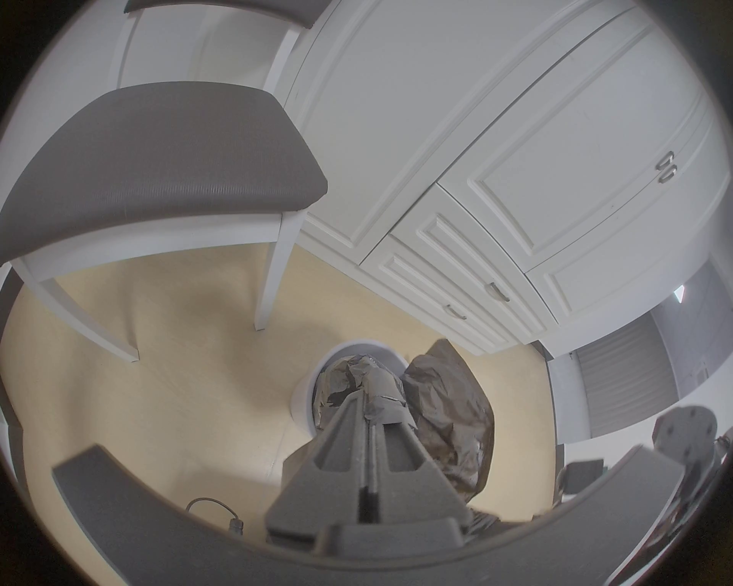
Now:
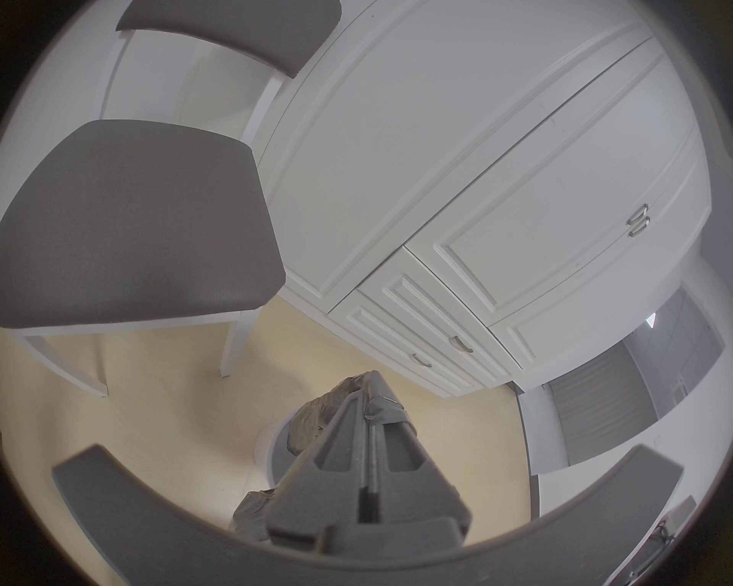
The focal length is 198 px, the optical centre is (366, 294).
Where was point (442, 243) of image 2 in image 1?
[476, 178]
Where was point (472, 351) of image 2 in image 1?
[508, 301]
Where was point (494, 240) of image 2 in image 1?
[529, 174]
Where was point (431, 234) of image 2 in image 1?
[464, 169]
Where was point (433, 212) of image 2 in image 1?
[465, 146]
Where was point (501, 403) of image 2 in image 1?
[532, 366]
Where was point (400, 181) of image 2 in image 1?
[428, 115]
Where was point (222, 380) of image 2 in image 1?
[256, 333]
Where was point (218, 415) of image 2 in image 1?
[253, 369]
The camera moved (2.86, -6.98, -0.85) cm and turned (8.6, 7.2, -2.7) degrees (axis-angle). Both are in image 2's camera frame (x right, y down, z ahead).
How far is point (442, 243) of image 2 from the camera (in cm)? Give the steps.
Match in image 1: (476, 178)
Lens distortion: too large to triangulate
Depth by eye: about 44.5 cm
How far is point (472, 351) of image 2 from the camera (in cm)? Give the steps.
Match in image 1: (508, 301)
Lens distortion: too large to triangulate
Depth by eye: about 63.2 cm
